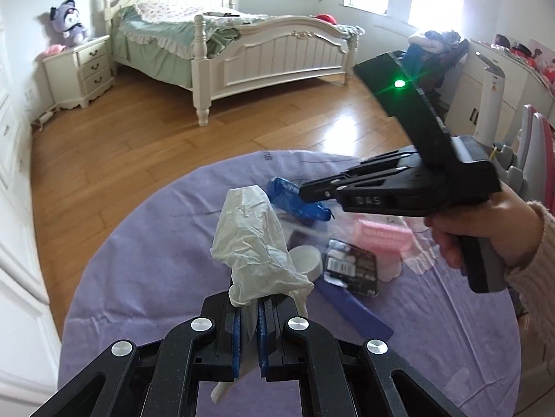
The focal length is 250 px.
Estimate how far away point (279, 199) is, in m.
0.266
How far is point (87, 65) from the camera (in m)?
1.640
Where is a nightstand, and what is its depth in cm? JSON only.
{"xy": [80, 70], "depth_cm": 157.8}
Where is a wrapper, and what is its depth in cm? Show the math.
Location: (290, 197)
Edge pixels: (268, 184), (324, 222)
Apparent size = sqrt((324 - 268)**2 + (222 - 184)**2) = 68 px
True size ~ 7.2 cm
Distance = focal length * true size / apparent size = 250 * 7.2 / 68 = 26.5 cm
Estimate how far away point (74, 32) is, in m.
1.467
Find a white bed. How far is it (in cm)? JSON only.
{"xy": [243, 45], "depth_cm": 129.6}
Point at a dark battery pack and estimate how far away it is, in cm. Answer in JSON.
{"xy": [353, 266], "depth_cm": 23.9}
